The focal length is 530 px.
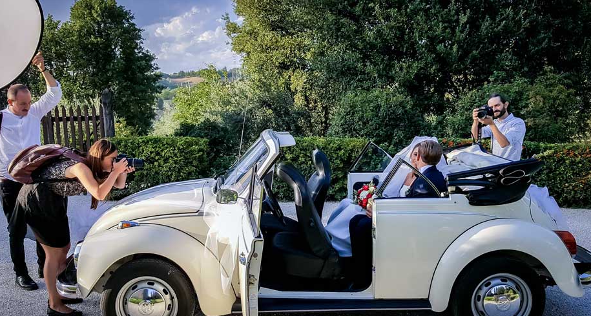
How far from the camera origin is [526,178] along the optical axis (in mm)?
3972

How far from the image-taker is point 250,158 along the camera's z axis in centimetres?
421

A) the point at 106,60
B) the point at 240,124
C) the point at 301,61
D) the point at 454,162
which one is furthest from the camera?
the point at 106,60

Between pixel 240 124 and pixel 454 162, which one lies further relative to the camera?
pixel 240 124

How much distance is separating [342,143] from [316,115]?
8.07 meters

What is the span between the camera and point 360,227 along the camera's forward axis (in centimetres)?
404

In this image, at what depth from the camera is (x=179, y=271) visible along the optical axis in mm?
3724

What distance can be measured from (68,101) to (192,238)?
30089mm

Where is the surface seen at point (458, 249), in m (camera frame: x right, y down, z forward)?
(1.18, 0.67, 3.85)

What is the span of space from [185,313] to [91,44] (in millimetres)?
30024

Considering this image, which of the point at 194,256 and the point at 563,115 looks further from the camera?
the point at 563,115

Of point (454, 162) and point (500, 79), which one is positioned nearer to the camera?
point (454, 162)

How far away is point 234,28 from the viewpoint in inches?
1104

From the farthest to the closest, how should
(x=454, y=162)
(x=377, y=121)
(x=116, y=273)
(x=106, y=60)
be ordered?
(x=106, y=60) → (x=377, y=121) → (x=454, y=162) → (x=116, y=273)

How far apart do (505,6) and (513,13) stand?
516 mm

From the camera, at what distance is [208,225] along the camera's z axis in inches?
150

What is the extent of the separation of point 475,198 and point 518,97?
27.7 feet

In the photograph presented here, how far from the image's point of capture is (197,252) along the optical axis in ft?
12.2

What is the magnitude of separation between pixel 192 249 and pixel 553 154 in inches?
294

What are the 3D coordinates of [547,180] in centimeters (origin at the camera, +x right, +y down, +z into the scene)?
(431, 39, 917)

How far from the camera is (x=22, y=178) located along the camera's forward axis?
4.16 m

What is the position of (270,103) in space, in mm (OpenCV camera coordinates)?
(-710, -1553, 15179)

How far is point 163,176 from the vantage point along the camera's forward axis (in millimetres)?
9822
